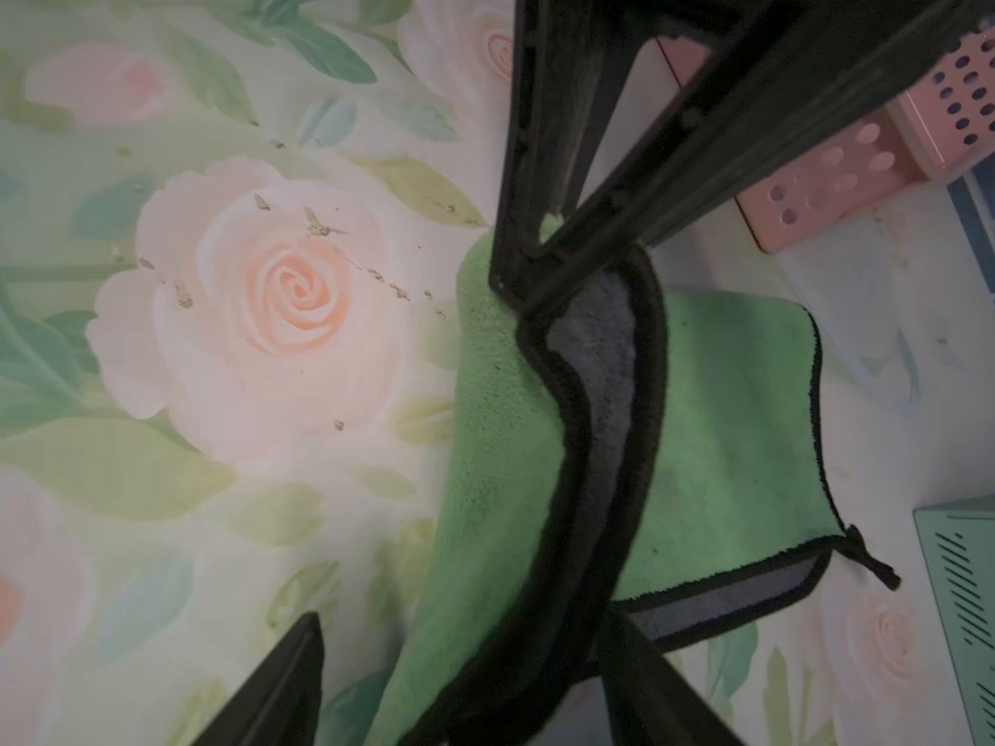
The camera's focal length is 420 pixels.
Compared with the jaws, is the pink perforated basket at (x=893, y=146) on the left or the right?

The side of the gripper that the pink perforated basket at (x=893, y=146) is on is the right.

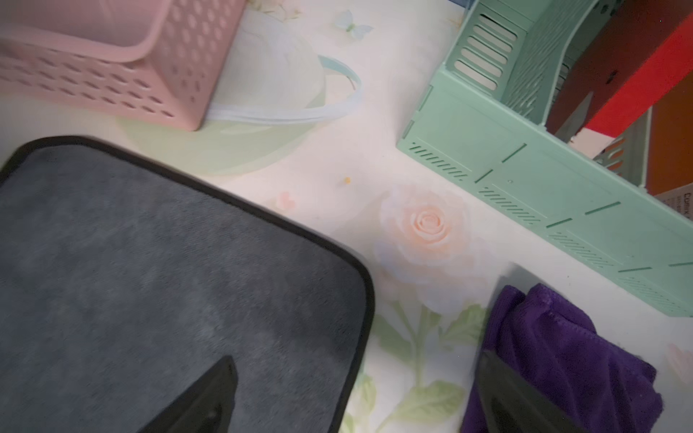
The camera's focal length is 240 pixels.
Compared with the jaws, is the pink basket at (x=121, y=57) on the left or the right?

The side of the gripper that the pink basket at (x=121, y=57) is on is the left.

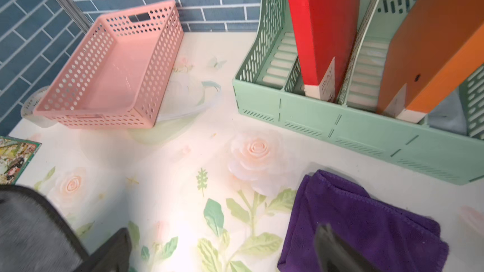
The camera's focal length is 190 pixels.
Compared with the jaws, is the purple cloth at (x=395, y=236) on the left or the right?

The side of the gripper that the purple cloth at (x=395, y=236) is on is the right.

